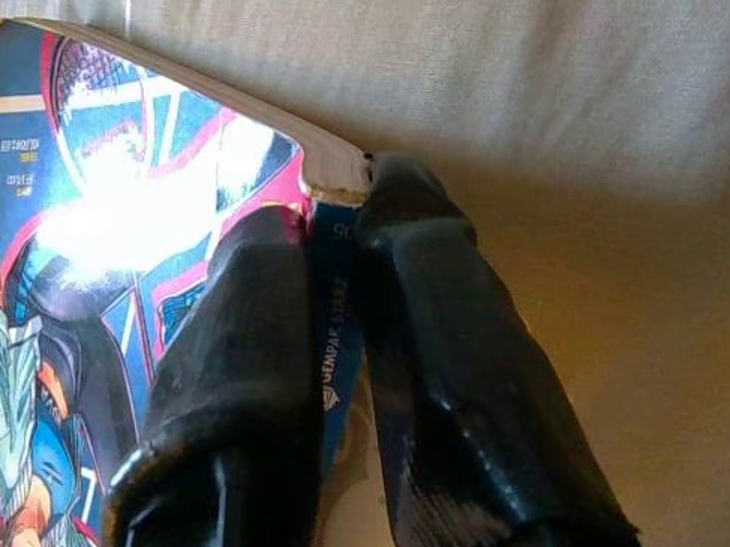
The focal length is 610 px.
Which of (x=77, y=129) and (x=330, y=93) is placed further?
(x=77, y=129)

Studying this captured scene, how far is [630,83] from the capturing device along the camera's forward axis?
10.3 centimetres

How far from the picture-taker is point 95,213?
0.516ft

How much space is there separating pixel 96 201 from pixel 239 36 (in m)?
0.058

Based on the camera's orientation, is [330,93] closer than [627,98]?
No

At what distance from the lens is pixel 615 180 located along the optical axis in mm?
107

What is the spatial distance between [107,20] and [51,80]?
23 mm

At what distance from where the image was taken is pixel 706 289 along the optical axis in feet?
0.340

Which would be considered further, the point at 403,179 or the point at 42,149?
the point at 42,149

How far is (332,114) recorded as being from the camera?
13.1 centimetres

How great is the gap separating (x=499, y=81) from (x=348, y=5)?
3.8 cm

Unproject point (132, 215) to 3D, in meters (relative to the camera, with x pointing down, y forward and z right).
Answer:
(-0.015, 0.149, -0.060)

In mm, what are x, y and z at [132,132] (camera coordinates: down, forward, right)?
(-35, 146, -59)

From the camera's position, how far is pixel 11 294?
0.187m

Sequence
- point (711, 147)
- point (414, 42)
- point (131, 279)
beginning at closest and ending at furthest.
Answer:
1. point (711, 147)
2. point (414, 42)
3. point (131, 279)

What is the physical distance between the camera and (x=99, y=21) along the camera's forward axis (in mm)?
165

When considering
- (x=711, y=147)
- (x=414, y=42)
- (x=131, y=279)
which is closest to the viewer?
(x=711, y=147)

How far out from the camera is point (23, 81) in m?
0.170

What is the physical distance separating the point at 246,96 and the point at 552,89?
0.070 m

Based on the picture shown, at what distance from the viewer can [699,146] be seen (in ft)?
0.330

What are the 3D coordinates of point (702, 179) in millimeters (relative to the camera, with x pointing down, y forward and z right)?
(-15, 101, 55)

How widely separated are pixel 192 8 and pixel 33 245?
3.44 inches

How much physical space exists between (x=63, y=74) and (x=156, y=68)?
0.035m
